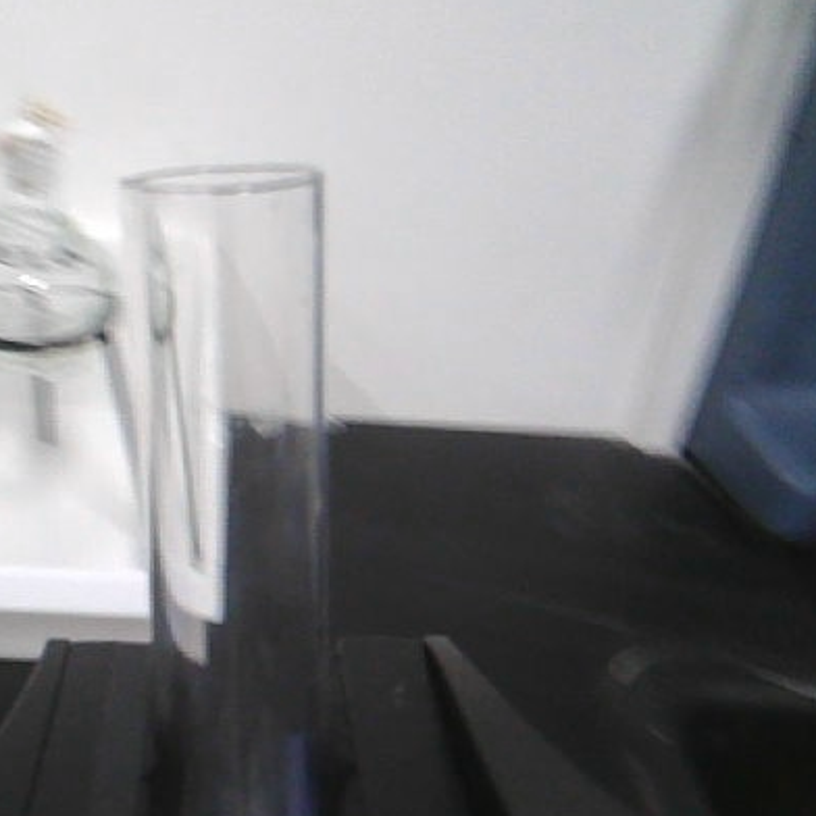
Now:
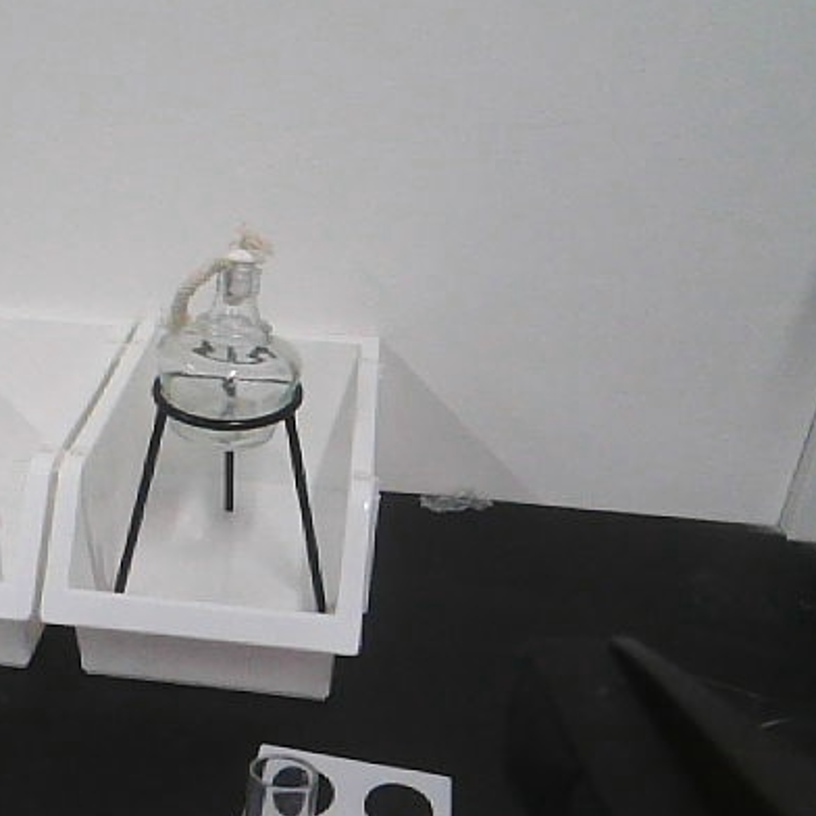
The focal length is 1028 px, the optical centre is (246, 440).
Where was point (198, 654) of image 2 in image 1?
[14, 624]
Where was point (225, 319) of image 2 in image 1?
[19, 213]
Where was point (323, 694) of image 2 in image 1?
hidden
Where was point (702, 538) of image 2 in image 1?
[554, 448]
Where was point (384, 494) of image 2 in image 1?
[221, 415]
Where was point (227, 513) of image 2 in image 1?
[46, 445]
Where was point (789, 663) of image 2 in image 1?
[651, 579]
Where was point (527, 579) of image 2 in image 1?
[381, 504]
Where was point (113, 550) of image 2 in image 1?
out of view
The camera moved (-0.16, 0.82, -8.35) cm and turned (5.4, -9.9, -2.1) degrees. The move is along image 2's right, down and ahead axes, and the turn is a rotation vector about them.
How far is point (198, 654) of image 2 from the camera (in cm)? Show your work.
Same point in image 1: (14, 624)
Lens distortion: small
With the camera's turn undone = (14, 624) rotated by (-5.4, 9.9, 2.1) degrees = (184, 715)
Shift in y = 715 − 654 = 61 px
Pixels from centre = 715 − 440 = 275 px
Depth = (focal length × move down − pixels from centre × move ahead) ÷ shift = (1028 × 0.82 − 275 × (-8.35)) ÷ 61 = (842.96 − (-2296.25)) ÷ 61 = 3139.21 ÷ 61 = 51.5 cm
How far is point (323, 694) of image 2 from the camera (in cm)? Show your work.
Same point in image 1: hidden, so can't triangulate
Estimated depth ≈ 52.9 cm
